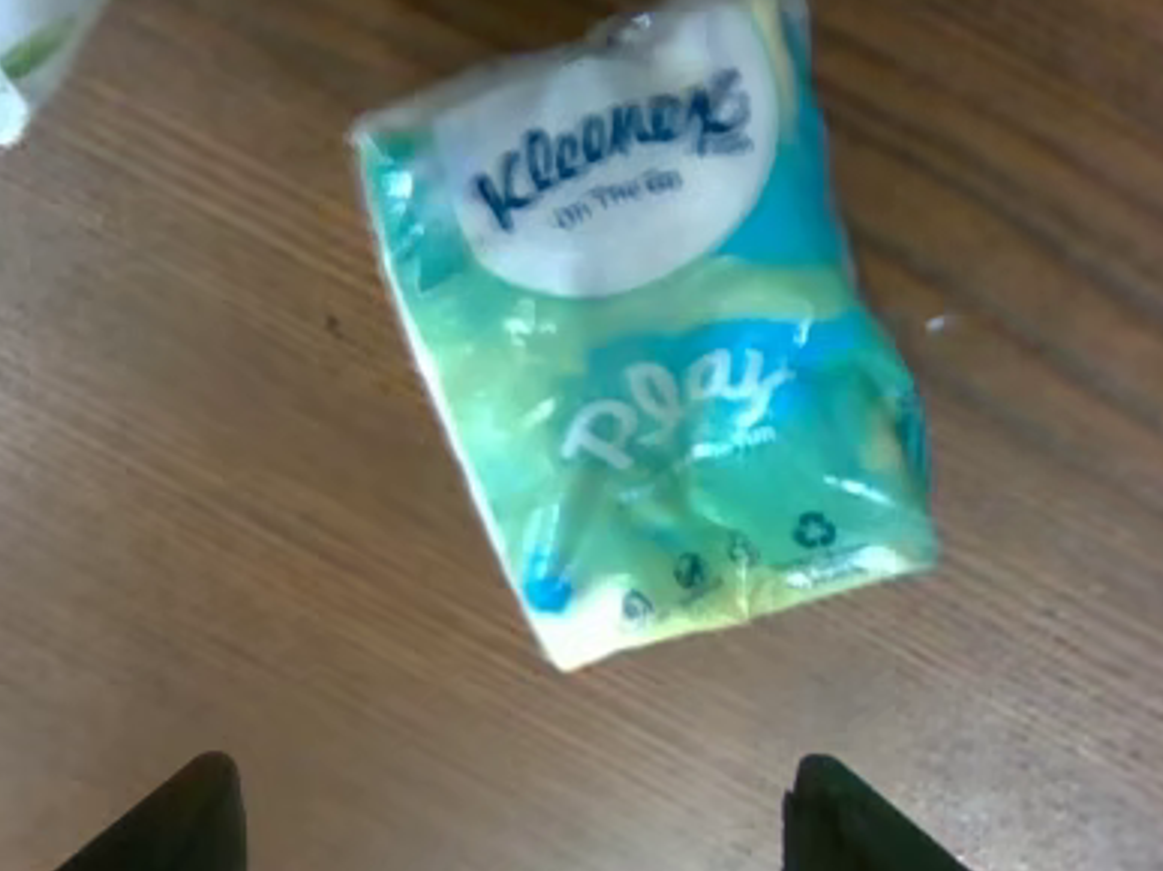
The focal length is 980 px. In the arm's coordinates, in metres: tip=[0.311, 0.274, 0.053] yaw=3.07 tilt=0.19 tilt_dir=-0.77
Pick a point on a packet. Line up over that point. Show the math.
Packet: at (674, 394)
Going straight down, the gripper lands at: (560, 562)
Gap right in the image ≈ 0.015 m
Gap up in the image ≈ 0.035 m
Image right, in the arm's axes = (cos(yaw), sin(yaw)) = (cos(3.07), sin(3.07)) = (-0.997, 0.072)
Image up, in the arm's axes = (-sin(yaw), cos(yaw)) = (-0.072, -0.997)
Move = gap right * image right + gap up * image up = 0.015 * (-0.997, 0.072) + 0.035 * (-0.072, -0.997) = (-0.017, -0.034) m
New position = tip + move = (0.311, 0.274) + (-0.017, -0.034) = (0.294, 0.240) m
Length of the move = sqrt((-0.017)^2 + (-0.034)^2) = 0.038 m
Already lined up (within 0.02 m)? 0.038 >= 0.02, so no
